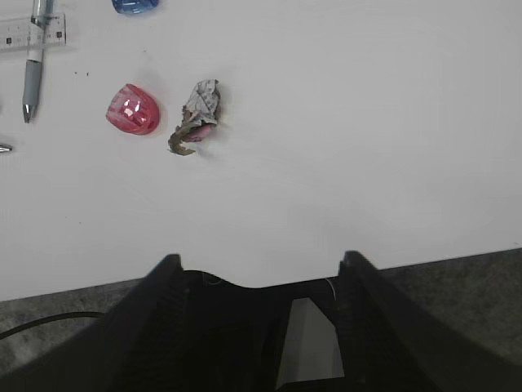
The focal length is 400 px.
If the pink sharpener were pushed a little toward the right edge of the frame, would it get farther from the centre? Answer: no
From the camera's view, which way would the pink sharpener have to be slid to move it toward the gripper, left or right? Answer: right
